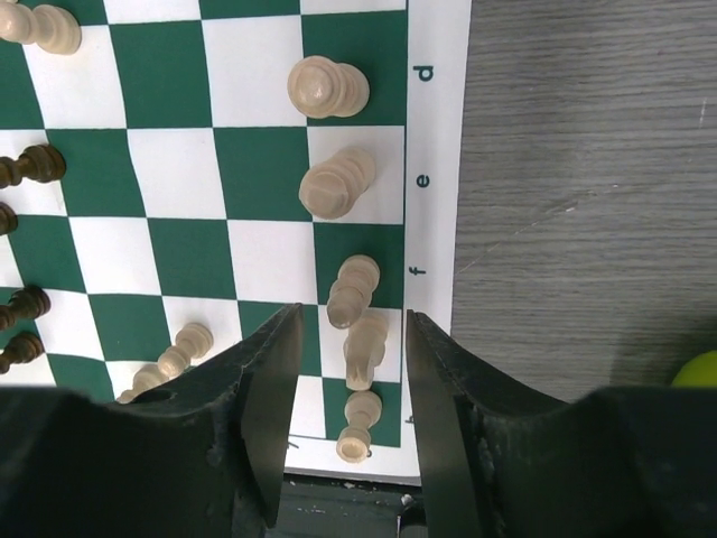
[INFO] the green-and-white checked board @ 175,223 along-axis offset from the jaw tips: 2.0 in.
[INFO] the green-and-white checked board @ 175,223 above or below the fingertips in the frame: Above.
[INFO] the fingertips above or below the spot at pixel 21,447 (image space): Above.
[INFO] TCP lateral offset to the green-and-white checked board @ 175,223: Left by 3.0 in.
